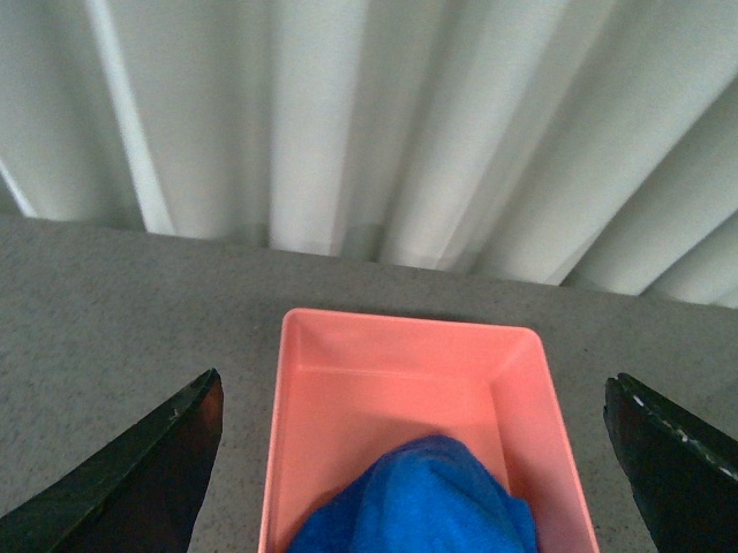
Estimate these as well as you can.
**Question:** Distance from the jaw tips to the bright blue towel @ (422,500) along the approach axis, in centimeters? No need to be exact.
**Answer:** ~13 cm

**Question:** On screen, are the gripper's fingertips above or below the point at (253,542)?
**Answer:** above

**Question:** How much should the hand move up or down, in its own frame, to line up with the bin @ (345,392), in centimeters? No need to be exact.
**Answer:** 27 cm down

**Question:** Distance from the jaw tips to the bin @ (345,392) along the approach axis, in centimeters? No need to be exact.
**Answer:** ~28 cm

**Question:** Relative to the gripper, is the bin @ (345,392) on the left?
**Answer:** yes

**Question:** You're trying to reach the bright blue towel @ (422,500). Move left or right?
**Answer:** right

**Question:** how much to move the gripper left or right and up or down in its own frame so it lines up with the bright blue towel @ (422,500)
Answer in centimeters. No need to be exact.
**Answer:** 3 cm right, then 24 cm down

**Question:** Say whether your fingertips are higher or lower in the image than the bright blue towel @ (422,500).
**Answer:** higher

